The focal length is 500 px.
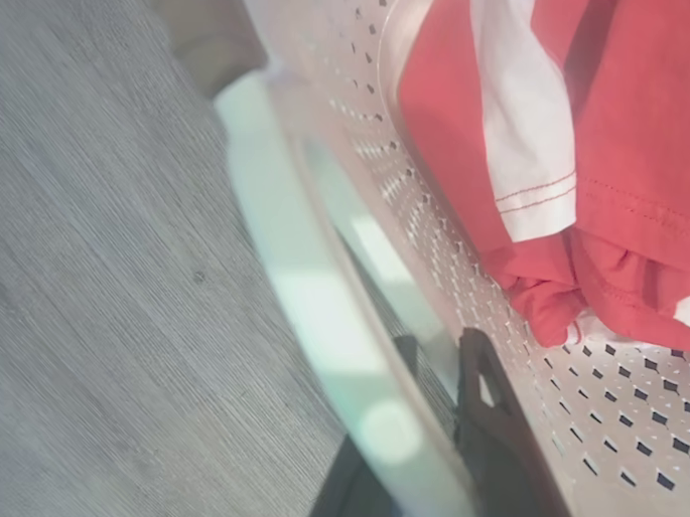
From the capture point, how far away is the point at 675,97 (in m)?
0.14

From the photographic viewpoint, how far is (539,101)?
0.483 feet

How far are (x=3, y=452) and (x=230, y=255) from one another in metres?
0.30

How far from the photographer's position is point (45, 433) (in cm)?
49.9

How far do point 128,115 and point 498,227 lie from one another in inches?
13.65

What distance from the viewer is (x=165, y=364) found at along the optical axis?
46.5 cm

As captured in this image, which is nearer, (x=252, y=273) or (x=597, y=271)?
(x=597, y=271)

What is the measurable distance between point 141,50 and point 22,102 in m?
0.10

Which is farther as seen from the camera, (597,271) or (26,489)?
(26,489)

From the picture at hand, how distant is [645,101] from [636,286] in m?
0.07

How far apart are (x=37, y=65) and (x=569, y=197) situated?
0.42 metres

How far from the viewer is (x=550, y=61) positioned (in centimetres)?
14.3

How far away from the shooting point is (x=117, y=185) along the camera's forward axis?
43.6cm

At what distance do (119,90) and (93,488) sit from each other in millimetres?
363

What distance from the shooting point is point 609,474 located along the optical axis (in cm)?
14.9

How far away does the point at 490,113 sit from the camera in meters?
0.16

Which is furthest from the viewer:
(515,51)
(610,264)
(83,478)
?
(83,478)

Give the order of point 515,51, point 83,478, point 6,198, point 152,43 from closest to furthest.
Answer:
point 515,51
point 152,43
point 6,198
point 83,478

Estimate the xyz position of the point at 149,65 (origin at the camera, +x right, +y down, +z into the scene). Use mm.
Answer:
(-143, -144, 411)

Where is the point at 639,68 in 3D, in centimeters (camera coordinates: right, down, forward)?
(9.3, -6.1, 14.3)

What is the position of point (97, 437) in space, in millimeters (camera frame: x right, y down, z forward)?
(-222, 164, 492)

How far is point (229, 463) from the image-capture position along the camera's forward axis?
479 millimetres

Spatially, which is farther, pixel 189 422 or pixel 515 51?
pixel 189 422
